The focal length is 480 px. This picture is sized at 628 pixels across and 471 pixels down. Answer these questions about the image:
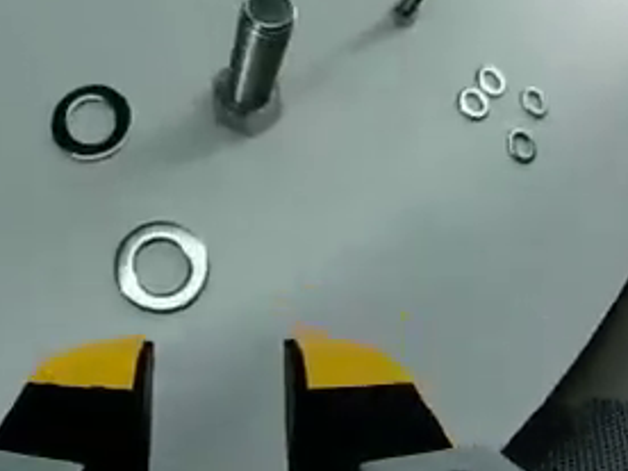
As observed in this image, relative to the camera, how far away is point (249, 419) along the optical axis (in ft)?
0.606

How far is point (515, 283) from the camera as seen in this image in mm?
228

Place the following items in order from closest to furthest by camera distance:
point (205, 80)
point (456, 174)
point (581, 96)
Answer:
point (205, 80), point (456, 174), point (581, 96)

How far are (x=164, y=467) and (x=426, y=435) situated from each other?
13.0 centimetres

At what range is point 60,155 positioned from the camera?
186 millimetres

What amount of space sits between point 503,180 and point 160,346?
184 millimetres

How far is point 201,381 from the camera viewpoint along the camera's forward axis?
0.600 ft

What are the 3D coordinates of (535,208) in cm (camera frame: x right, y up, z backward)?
(12.1, 0.8, -24.2)

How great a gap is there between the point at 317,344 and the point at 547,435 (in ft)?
0.609

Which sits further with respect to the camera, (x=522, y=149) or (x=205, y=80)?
(x=522, y=149)

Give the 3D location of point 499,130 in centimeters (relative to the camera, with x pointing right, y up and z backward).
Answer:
(10.4, 5.1, -24.7)

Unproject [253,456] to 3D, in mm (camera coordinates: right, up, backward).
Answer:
(-20, -91, -182)

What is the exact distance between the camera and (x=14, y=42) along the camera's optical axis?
190mm

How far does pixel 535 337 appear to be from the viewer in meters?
0.225

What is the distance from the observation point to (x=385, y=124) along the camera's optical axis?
0.750 feet

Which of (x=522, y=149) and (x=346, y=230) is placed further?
(x=522, y=149)

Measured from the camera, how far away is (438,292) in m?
0.216

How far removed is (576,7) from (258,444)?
355 millimetres

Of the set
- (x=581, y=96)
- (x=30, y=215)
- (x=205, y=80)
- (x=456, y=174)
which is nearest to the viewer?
(x=30, y=215)

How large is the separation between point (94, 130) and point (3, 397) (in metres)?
0.125

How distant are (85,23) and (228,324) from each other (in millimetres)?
160

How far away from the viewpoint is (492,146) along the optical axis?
243 millimetres
